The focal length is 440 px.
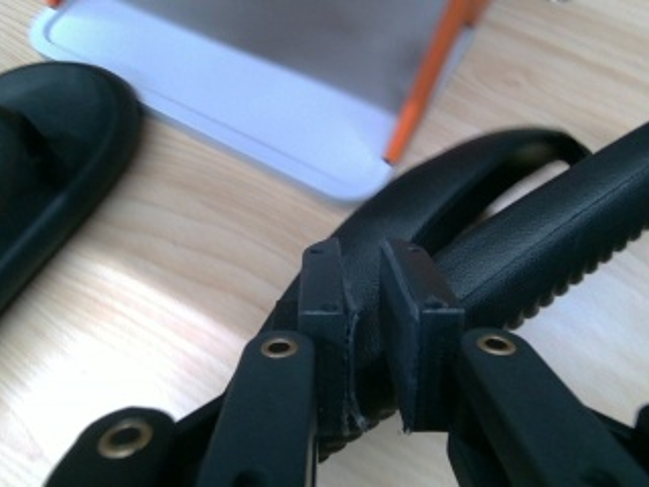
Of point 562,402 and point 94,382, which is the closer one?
point 562,402

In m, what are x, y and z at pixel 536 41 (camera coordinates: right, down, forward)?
(0.131, -0.125, 0.271)

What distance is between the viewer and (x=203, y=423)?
0.066 metres

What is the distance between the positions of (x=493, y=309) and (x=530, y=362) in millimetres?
42

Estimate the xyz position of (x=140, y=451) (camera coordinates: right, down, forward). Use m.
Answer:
(-0.023, 0.026, 0.055)

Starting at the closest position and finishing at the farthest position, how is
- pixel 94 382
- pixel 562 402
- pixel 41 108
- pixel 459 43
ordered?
1. pixel 562 402
2. pixel 94 382
3. pixel 41 108
4. pixel 459 43

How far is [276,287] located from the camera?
22.0cm

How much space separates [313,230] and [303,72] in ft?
0.332

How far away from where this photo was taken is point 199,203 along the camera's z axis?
0.238m

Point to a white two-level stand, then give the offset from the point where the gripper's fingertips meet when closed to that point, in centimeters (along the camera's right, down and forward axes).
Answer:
(230, 92), offset (-6.4, -9.6, 14.7)

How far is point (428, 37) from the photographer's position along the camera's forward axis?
0.885 ft

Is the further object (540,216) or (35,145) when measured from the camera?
(35,145)

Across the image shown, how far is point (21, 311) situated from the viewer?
0.720ft

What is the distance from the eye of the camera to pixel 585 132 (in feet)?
0.810

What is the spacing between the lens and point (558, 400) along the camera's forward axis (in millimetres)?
58

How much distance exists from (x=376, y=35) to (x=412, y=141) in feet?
0.250

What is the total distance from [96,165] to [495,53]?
0.784 ft

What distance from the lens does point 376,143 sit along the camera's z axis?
0.800ft
